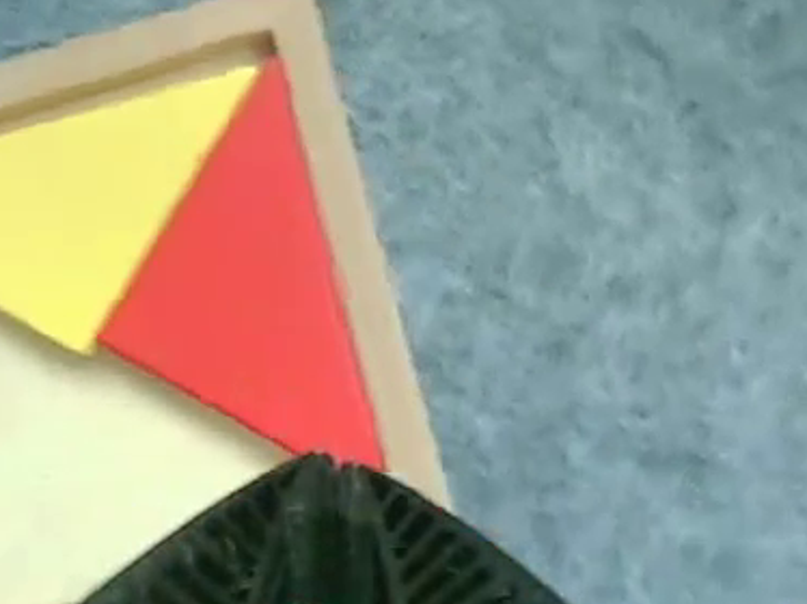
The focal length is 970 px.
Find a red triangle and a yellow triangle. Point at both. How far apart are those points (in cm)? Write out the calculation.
Red triangle: pixel (231, 309), depth ≈ 19.2 cm
Yellow triangle: pixel (39, 214), depth ≈ 19.5 cm
Gap in the image plane ≈ 4.3 cm
Depth gap = 19.5 - 19.2 = 0.3 cm
Total distance = √(gap in the image plane² + depth gap²) = √(4.3² + 0.3²) = 4.3 cm
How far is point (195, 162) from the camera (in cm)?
19.6
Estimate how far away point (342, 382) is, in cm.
19.0
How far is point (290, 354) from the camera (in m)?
0.19
